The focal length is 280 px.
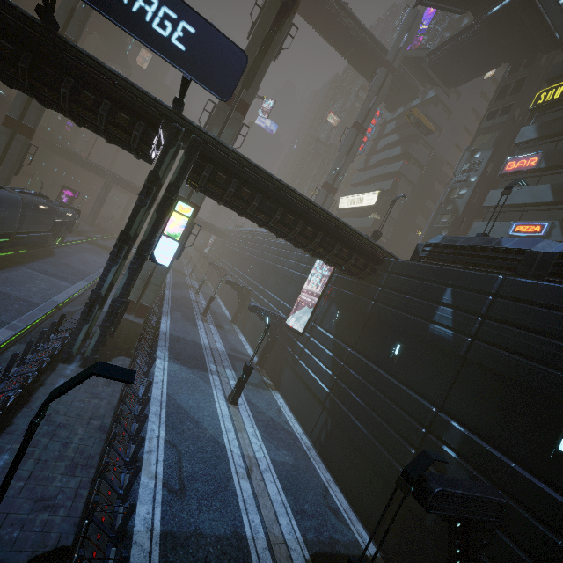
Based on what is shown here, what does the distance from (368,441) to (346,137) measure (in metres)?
36.6

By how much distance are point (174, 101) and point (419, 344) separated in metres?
14.8

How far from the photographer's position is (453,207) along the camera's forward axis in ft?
94.3

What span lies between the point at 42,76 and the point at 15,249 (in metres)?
21.7

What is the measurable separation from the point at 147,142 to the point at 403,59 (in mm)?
42225

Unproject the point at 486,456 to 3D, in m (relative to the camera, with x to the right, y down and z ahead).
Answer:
(6.80, 5.81, 9.36)

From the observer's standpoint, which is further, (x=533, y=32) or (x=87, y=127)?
(x=533, y=32)

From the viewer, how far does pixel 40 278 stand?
23.8 metres

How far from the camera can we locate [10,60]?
1035 cm

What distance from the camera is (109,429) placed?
33.6ft

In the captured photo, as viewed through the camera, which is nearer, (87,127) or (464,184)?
(87,127)

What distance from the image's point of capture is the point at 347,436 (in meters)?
14.6

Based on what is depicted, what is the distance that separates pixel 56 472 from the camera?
8.13 metres

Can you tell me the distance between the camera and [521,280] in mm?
10625

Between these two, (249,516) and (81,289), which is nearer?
(249,516)

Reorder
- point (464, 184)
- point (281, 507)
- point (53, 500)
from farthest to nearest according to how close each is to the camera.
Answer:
1. point (464, 184)
2. point (281, 507)
3. point (53, 500)

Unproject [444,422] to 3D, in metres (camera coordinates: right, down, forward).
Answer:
(6.28, 5.43, 10.83)

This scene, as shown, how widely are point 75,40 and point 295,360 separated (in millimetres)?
35256

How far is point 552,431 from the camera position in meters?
8.44

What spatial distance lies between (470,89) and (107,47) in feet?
253

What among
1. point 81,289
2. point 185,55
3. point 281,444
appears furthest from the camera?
point 81,289

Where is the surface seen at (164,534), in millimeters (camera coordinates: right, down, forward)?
(-3280, 7117, 7922)

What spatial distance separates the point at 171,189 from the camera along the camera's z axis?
13102mm
